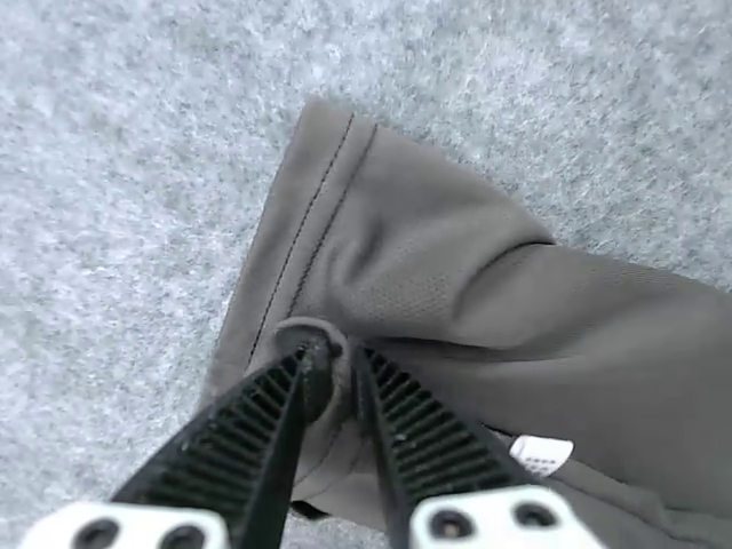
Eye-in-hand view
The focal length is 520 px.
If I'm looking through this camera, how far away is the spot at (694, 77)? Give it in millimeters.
146 mm
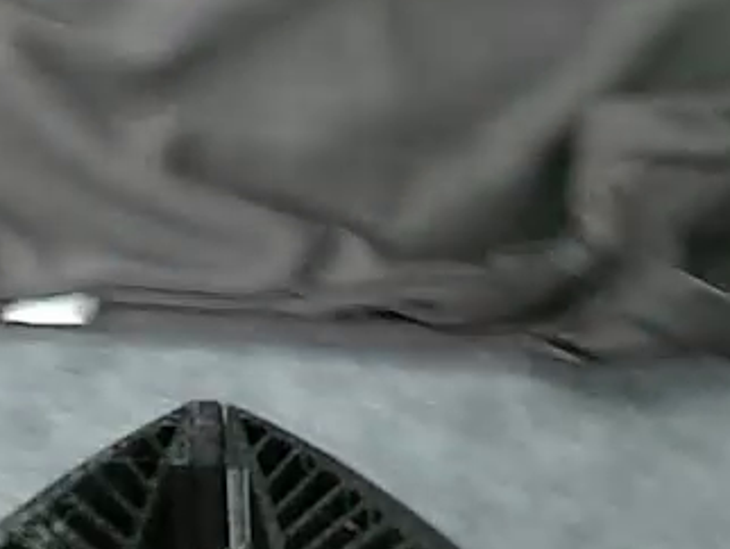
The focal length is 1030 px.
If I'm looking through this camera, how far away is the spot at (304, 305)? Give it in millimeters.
270 mm
